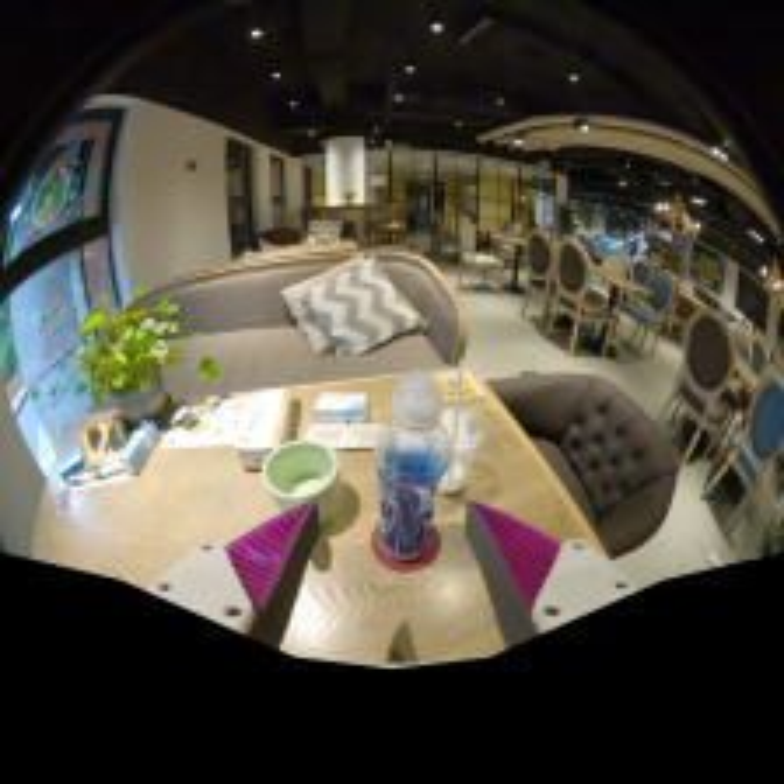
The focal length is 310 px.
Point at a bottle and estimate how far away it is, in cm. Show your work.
Location: (411, 453)
Edges: (379, 465), (446, 465)
Apparent span = 446 - 379 = 67 px
Real span ~ 5.4 cm
Distance = focal length * real span / apparent span = 310 * 5.4 / 67 = 25.0 cm
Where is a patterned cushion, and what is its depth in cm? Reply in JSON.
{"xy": [358, 309], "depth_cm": 124.0}
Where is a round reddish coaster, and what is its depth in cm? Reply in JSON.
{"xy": [435, 544], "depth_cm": 36.0}
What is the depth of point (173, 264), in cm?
178.8
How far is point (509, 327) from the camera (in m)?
2.864
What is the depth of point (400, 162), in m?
4.815
